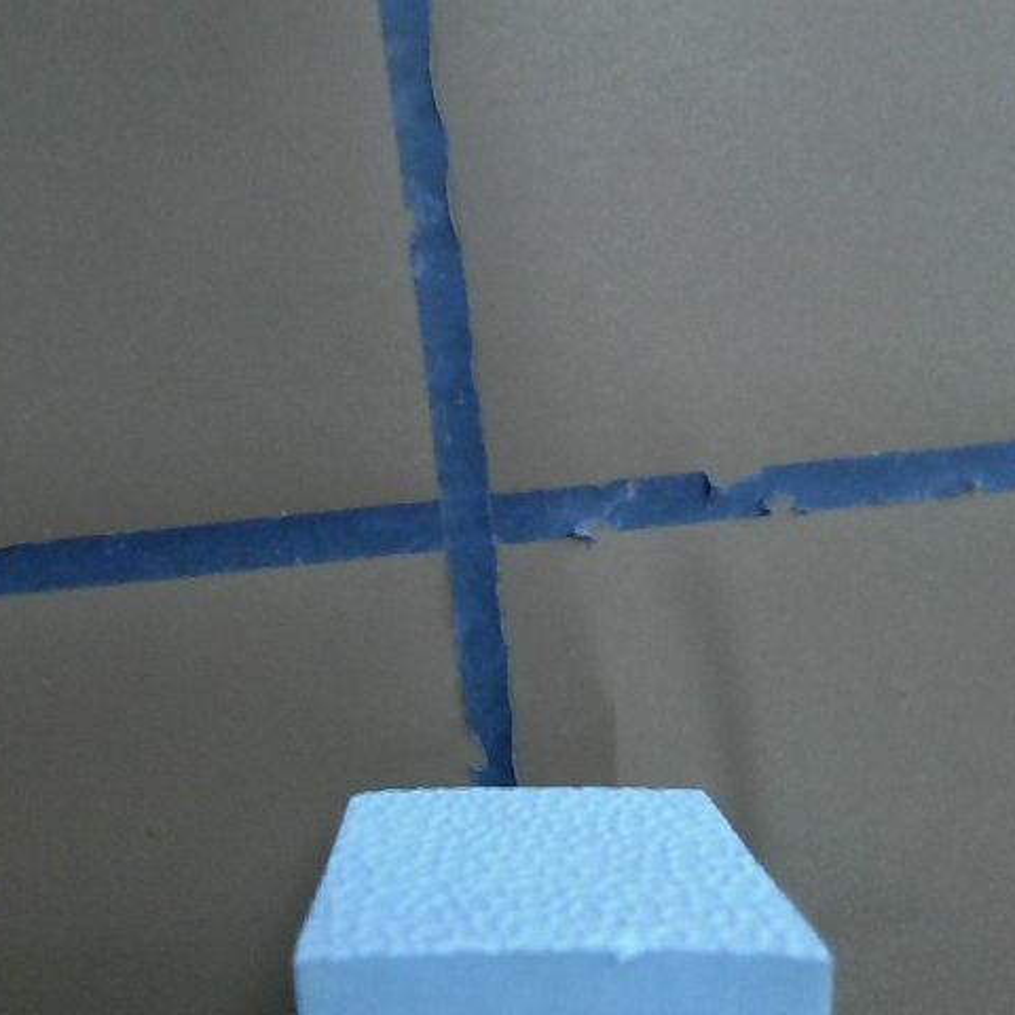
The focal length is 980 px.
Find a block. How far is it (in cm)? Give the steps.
Location: (591, 899)
Endpoints: (316, 900), (787, 900)
Size in the image = 787 − 316 = 471 px
Physical size ≈ 5.7 cm
Distance = focal length × physical size ÷ size in the image = 980 × 5.7 ÷ 471 = 11.9 cm
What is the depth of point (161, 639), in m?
0.188
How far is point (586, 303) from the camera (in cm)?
19.0
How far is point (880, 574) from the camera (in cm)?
19.0
